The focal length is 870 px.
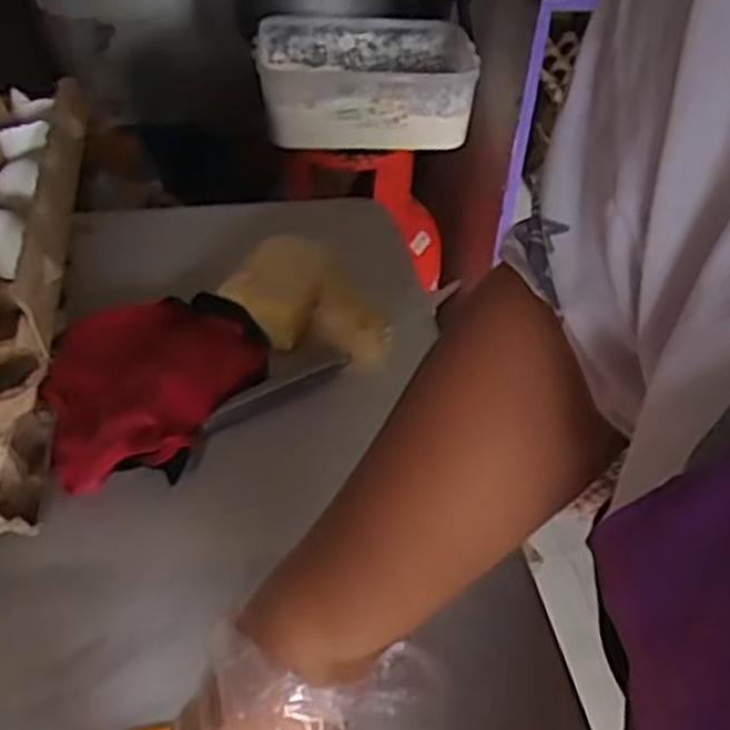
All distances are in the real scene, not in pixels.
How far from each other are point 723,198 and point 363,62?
1164mm

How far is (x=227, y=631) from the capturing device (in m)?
0.322

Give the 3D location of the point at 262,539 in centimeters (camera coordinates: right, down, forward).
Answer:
(-6.1, 10.5, 55.0)

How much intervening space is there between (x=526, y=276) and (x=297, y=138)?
0.884m

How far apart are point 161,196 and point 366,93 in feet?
1.558

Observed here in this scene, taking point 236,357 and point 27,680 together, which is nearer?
point 27,680

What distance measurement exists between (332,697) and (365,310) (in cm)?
36.2

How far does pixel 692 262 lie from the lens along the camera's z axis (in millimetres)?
238

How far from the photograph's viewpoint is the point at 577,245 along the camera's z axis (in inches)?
12.02

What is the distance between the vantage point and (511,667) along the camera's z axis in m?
0.455

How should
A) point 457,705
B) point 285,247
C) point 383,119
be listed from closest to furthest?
point 457,705 → point 285,247 → point 383,119

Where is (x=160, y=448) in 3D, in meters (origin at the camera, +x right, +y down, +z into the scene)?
(-0.118, 0.048, 0.529)

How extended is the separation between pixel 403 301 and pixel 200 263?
0.614ft

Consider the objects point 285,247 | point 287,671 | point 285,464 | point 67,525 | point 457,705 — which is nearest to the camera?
point 287,671

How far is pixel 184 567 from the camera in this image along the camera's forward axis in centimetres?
52.9

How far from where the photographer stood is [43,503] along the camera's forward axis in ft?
1.764

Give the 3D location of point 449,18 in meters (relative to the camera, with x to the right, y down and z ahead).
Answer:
(0.133, -0.545, 1.325)

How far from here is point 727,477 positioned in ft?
0.668

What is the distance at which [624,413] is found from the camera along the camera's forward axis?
1.123ft

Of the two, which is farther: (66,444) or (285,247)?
(285,247)

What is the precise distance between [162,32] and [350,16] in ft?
1.759

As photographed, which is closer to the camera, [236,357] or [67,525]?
[67,525]

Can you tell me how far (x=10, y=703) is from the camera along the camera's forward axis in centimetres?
47.0
